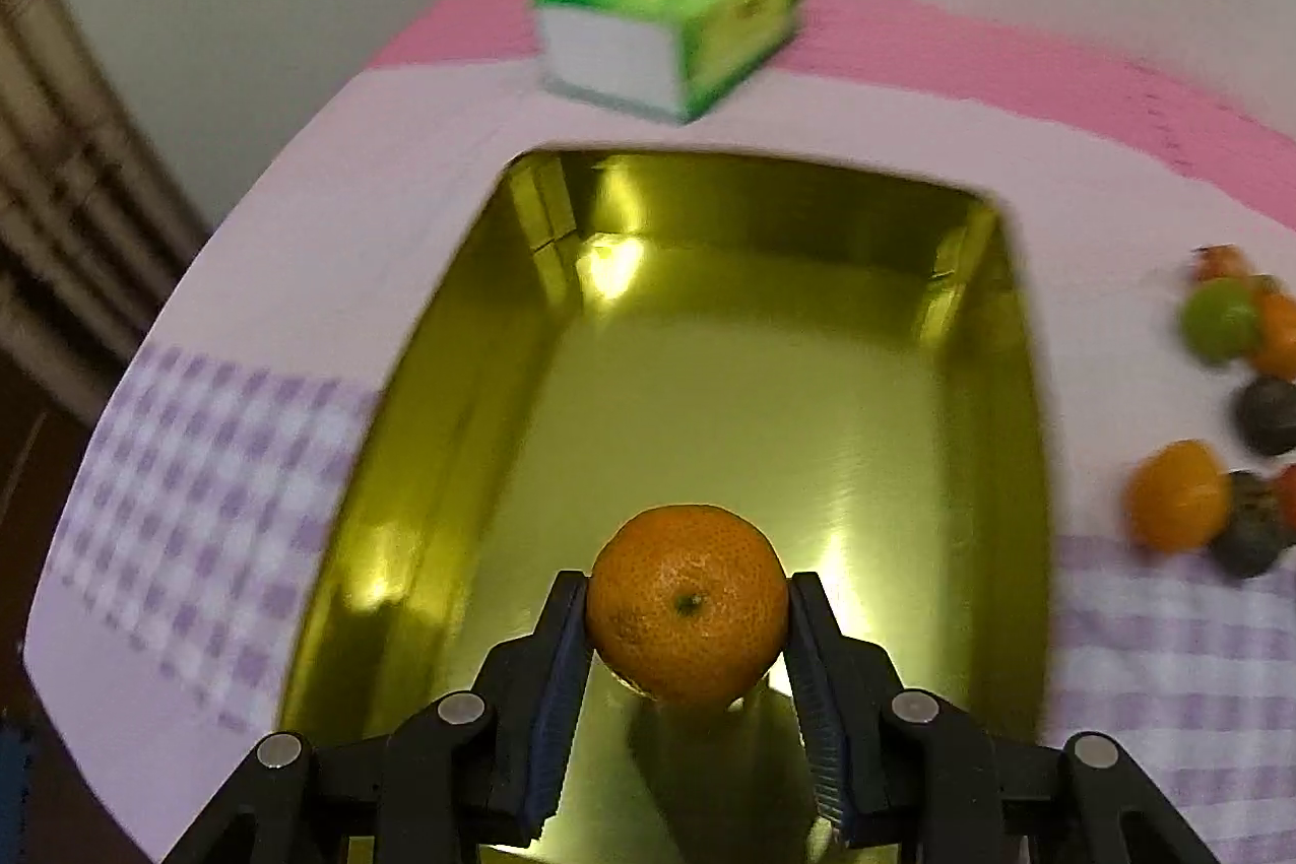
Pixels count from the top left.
Q1. What's the range from the camera to the green fruit near (1220, 323), in cm?
A1. About 18.4 cm from the camera.

Q2. the orange near (690, 593) how wide
(Unit: cm)
A2. I'd estimate 3.5 cm.

Q3. Estimate the camera's range to the orange near (690, 593). (Unit: cm)
A3. It's 10.1 cm away.

